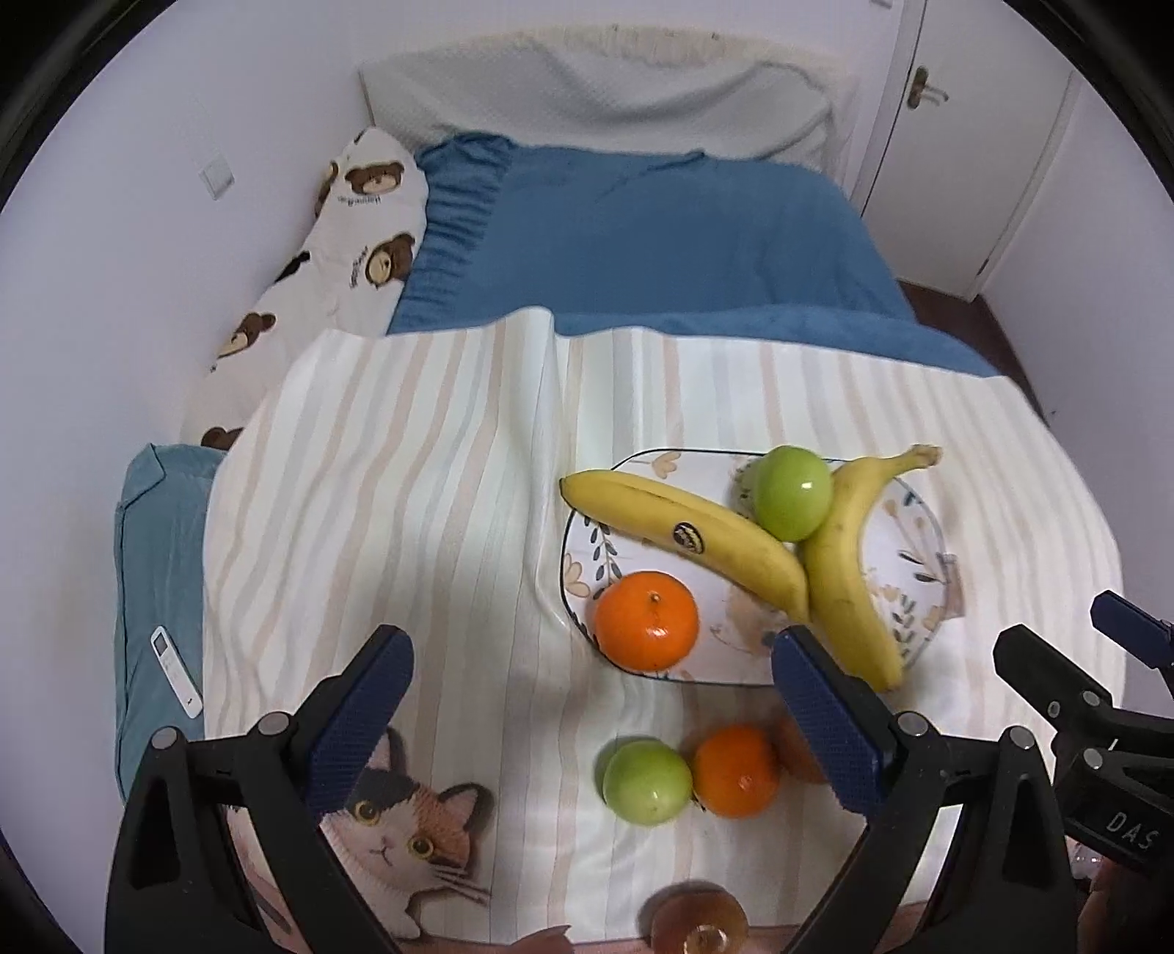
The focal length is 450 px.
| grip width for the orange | 60 millimeters. |
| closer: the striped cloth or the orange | The orange. |
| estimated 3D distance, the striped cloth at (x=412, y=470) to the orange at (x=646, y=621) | 194 millimeters. |
